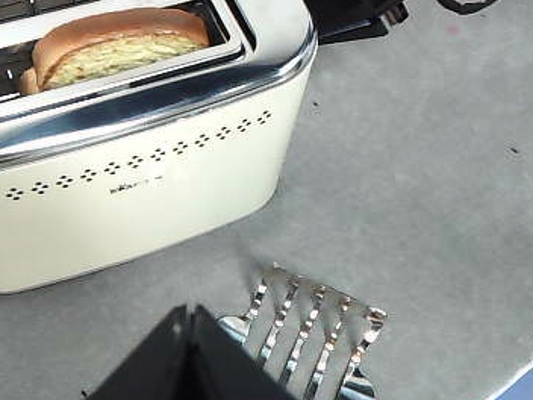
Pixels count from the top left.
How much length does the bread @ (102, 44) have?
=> 9.5 cm
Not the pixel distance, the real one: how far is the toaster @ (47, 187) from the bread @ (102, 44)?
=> 7.9 cm
